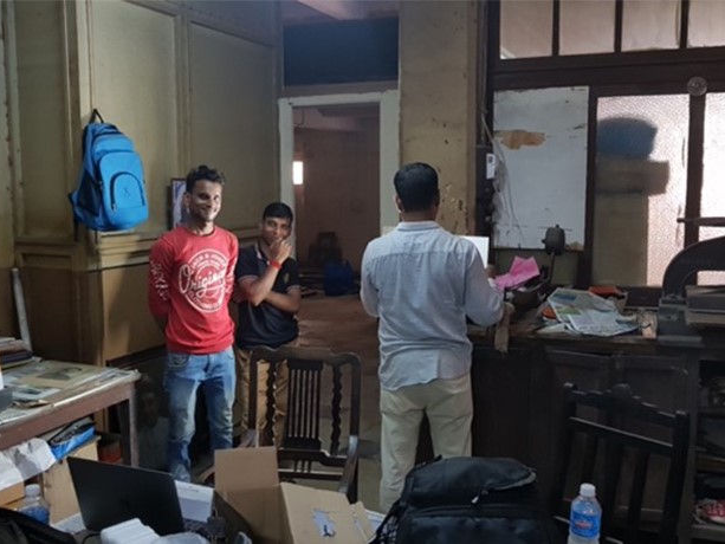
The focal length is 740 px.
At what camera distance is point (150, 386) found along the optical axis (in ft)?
11.6

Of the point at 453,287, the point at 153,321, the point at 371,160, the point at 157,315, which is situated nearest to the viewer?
the point at 453,287

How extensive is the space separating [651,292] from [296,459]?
217cm

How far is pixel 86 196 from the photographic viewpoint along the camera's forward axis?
3.02 m

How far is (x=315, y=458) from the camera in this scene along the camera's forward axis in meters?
2.46

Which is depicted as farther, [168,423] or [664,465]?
[168,423]

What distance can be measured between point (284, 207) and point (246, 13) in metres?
1.53

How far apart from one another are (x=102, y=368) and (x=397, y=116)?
2341 mm

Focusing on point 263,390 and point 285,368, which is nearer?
point 263,390

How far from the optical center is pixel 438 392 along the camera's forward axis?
2436mm

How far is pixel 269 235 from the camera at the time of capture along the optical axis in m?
3.16

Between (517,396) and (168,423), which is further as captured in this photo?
(168,423)

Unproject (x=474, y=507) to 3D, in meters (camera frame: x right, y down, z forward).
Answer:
(0.23, 0.48, 1.53)

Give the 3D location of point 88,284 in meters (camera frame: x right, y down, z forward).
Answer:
(-1.17, 0.05, 3.18)

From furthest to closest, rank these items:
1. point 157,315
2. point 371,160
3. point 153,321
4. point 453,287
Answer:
point 371,160, point 153,321, point 157,315, point 453,287

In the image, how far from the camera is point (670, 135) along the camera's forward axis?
3.64 meters

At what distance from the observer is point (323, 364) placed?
245 cm

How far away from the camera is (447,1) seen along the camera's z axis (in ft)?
12.6

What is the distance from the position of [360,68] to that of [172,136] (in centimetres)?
153

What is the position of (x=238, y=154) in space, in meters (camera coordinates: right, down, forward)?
(-0.69, -0.65, 4.14)

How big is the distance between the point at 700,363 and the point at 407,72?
2102mm

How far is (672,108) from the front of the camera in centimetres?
362

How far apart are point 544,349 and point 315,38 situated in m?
2.82
